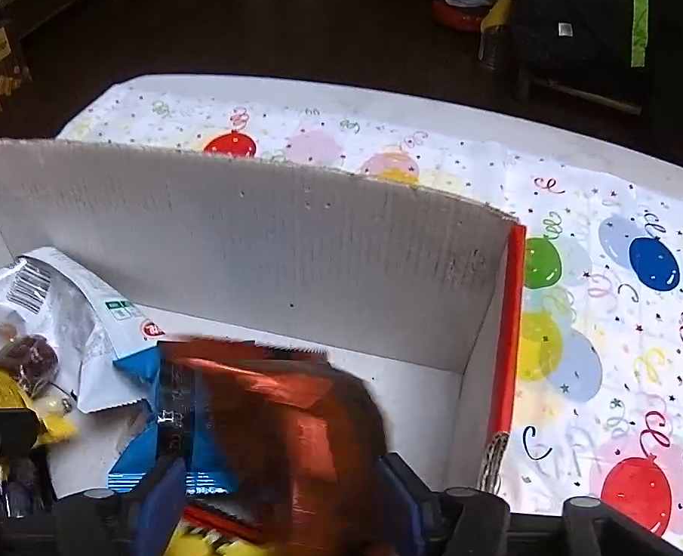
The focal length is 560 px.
closest between pixel x=51, y=233 and pixel x=670, y=35: pixel x=51, y=233
farther item, pixel x=351, y=166 vs pixel x=343, y=489: pixel x=351, y=166
measured depth of pixel x=514, y=285 (inches): 8
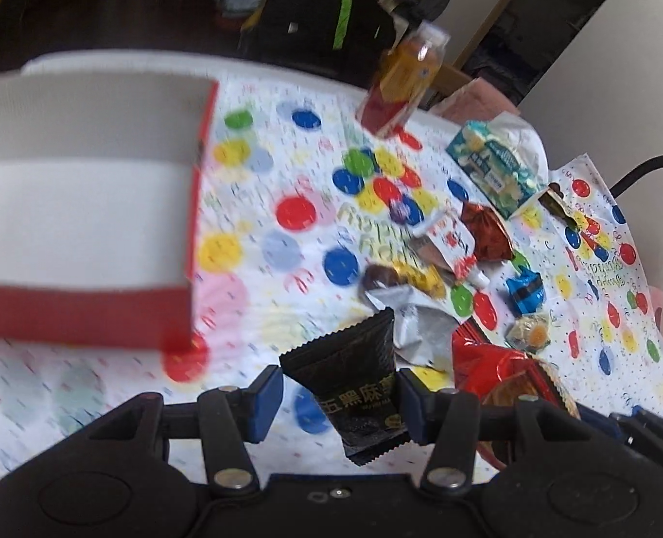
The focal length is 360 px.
closest between pixel x=215, y=455 and pixel x=423, y=64: pixel x=215, y=455
farther item, pixel x=48, y=183 vs pixel x=488, y=198: pixel x=488, y=198
measured depth of pixel x=365, y=44 (inches): 64
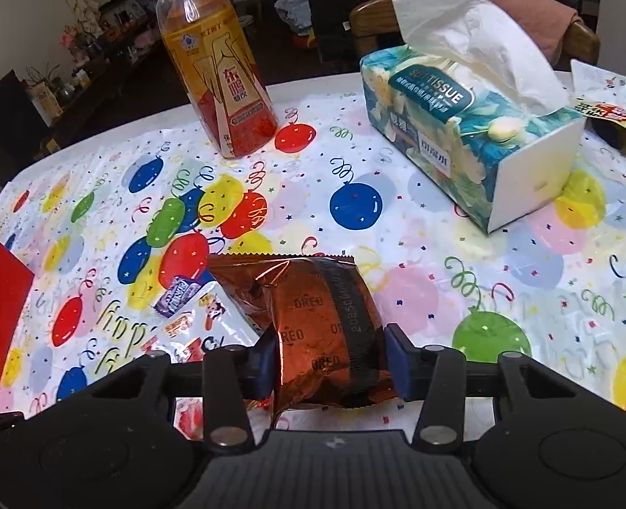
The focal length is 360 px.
closest between pixel x=255, y=388 and pixel x=70, y=71: pixel x=255, y=388
farther item, pixel x=424, y=79 vs pixel x=481, y=139: pixel x=424, y=79
measured depth of pixel x=363, y=34 (inches): 22
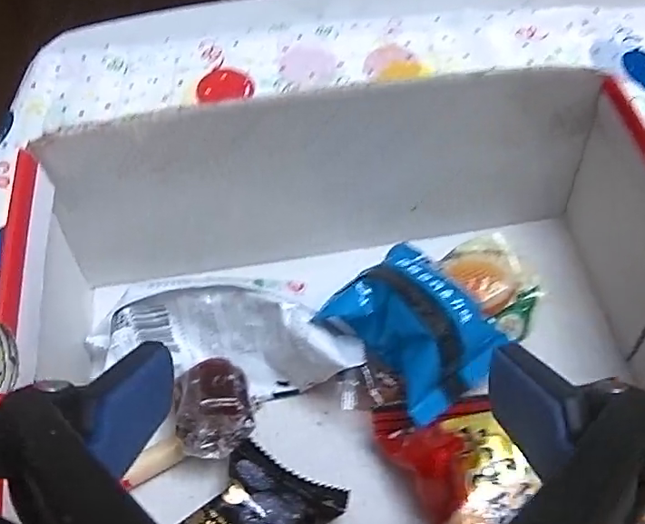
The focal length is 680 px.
closest between pixel x=317, y=321 and pixel x=50, y=57: pixel x=317, y=321
farther item, pixel x=455, y=314 vs pixel x=86, y=13: pixel x=86, y=13
measured depth of pixel x=17, y=208 (inches): 10
